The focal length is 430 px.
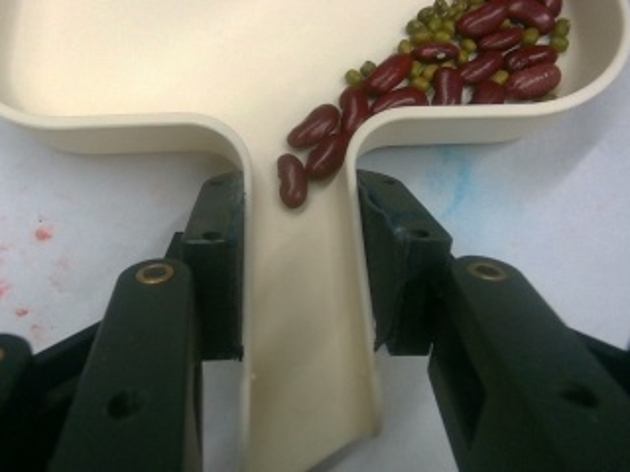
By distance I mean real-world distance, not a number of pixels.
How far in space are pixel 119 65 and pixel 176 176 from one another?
0.04m

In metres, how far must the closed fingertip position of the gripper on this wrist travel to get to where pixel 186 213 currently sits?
0.03

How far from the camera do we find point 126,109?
0.11 metres

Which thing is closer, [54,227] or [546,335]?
[546,335]

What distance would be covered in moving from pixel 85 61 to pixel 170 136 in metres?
0.04

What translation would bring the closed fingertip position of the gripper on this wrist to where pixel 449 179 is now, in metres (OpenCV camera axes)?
(0.043, -0.011, 0.016)

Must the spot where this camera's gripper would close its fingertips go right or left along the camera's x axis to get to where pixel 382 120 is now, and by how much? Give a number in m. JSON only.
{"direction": "right", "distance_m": 0.020}

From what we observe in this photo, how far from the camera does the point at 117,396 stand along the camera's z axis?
0.05 metres

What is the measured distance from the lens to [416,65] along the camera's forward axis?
0.380ft

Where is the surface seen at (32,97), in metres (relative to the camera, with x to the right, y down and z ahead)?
(-0.077, -0.038, 0.110)

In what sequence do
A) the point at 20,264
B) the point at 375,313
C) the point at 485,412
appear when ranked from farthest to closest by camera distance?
the point at 20,264 > the point at 375,313 > the point at 485,412

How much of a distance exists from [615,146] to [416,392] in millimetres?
92

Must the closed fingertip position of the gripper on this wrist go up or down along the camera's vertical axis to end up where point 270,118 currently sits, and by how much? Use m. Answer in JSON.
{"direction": "up", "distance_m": 0.027}

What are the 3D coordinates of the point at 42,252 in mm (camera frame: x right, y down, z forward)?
(-74, 5, 109)

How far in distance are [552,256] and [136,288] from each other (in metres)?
0.11

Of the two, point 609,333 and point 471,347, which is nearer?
point 471,347

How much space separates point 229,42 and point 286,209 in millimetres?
55

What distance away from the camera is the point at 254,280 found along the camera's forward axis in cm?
10.3

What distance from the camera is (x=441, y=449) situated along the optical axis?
10.5 cm

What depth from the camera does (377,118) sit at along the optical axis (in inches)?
3.80

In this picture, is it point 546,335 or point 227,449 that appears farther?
point 227,449

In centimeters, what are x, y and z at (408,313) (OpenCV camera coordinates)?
(1.6, 1.4, 7.7)

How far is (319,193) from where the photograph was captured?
0.11 meters

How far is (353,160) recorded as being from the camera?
0.10 meters

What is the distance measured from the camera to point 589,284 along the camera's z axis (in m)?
0.12

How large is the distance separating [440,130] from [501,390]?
0.220 feet

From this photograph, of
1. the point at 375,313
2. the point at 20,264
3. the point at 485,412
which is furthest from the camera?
the point at 20,264
